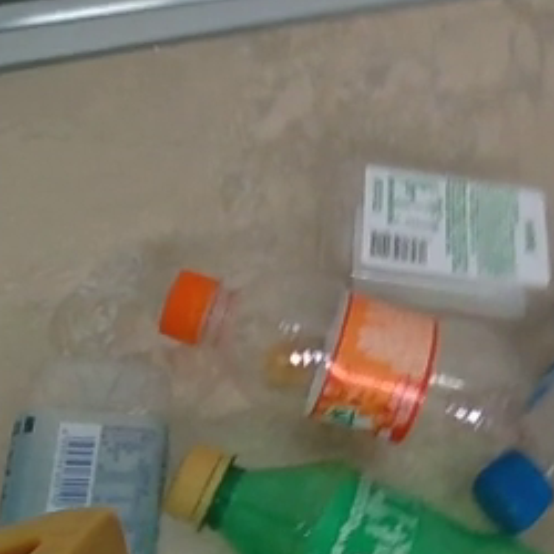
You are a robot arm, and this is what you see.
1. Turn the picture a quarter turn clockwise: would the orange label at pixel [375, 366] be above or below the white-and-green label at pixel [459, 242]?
Above.
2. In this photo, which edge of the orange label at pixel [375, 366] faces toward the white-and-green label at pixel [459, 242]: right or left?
Right.
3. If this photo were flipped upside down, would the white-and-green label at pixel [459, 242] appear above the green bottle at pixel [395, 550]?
No.
